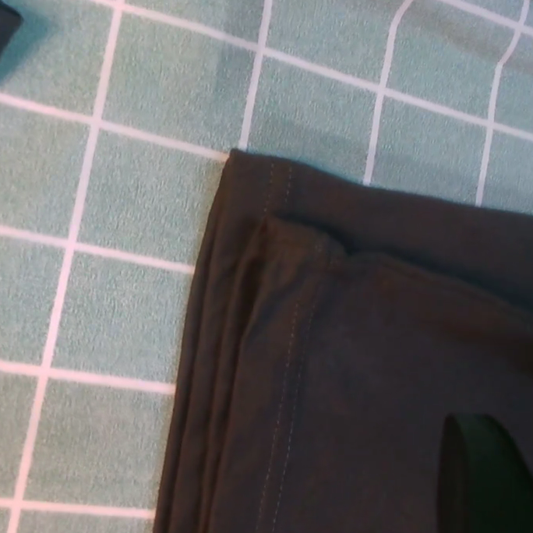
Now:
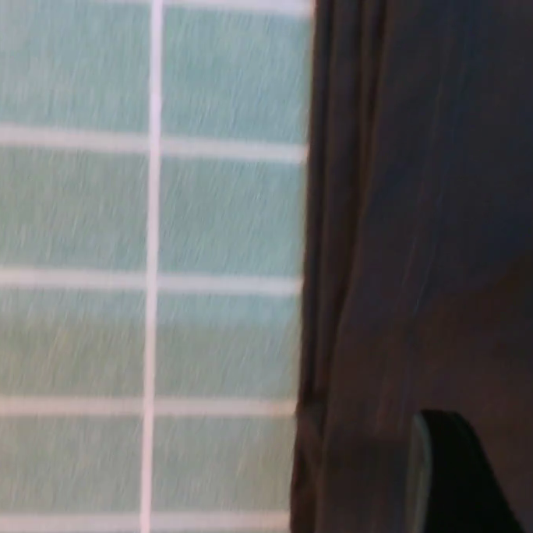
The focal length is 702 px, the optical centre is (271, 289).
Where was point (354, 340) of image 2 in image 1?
out of view
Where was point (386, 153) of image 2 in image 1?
[230, 526]
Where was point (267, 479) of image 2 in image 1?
out of view
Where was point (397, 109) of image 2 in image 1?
[241, 491]
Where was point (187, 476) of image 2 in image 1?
out of view
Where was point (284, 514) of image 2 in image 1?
out of view
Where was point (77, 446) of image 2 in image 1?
out of view
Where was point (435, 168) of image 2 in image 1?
out of view
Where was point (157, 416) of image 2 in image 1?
out of view
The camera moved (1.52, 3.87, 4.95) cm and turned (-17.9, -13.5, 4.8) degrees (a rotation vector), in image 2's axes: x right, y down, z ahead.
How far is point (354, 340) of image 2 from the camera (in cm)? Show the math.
Same point in image 1: out of view, so can't triangulate
Depth ≈ 20.4 cm
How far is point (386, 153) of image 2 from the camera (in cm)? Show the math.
Same point in image 1: (230, 526)
Lens distortion: small
With the camera's turn undone = (230, 526) rotated by (17.9, 13.5, -4.8) degrees = (406, 295)
Disparity in y = 295 − 153 = 142 px
Pixels from centre = 295 − 289 = 6 px
Depth = (focal length × move down − pixels from centre × move ahead) ÷ disparity = (702 × 3.87 − 6 × 4.95) ÷ 142 = (2716.74 − 29.7) ÷ 142 = 2687.04 ÷ 142 = 18.9 cm
